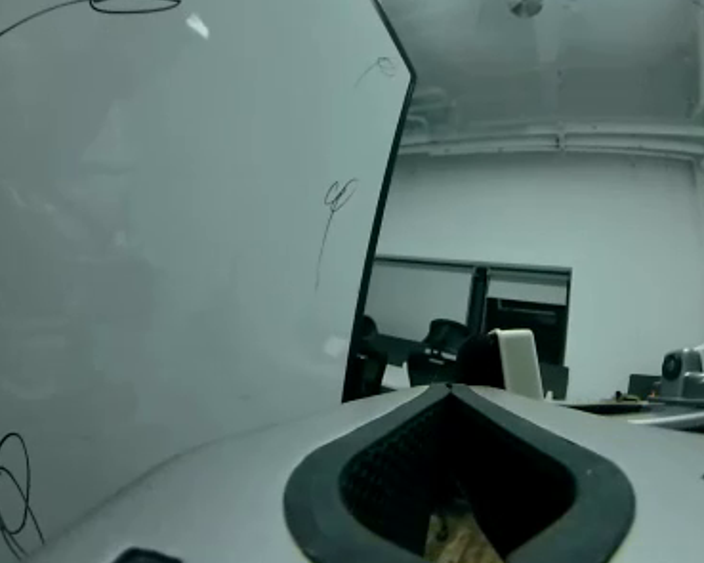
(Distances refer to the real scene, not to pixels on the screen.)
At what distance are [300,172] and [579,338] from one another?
2.389 metres

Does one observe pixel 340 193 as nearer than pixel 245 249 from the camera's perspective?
No

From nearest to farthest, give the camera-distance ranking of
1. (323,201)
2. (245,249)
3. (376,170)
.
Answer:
(245,249) < (323,201) < (376,170)

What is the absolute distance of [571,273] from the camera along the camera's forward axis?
1873 mm

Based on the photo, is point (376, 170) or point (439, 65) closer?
point (376, 170)

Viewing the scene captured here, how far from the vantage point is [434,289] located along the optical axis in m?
2.696

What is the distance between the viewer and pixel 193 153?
23.2 cm

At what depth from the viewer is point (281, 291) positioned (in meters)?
0.339

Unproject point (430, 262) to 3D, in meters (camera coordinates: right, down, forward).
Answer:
(0.744, -0.177, 2.702)

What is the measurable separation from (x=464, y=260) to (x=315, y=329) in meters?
2.329

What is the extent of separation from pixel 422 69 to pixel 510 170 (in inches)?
47.75

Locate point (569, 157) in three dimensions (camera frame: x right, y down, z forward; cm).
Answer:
(187.1, -108.9, 188.1)

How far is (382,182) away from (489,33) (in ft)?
6.217

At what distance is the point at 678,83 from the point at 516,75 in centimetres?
123.1

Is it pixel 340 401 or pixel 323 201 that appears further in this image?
pixel 340 401

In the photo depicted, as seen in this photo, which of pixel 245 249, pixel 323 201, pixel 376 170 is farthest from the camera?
pixel 376 170

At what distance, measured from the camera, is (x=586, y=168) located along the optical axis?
179.1 centimetres

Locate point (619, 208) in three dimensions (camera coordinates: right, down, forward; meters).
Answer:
(2.147, -0.552, 1.624)

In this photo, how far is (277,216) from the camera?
318 millimetres

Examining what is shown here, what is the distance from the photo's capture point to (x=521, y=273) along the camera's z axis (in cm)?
223.4

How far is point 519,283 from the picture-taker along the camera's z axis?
7.358 ft

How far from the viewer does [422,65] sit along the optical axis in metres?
1.841

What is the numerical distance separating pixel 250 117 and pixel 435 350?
60.26 inches
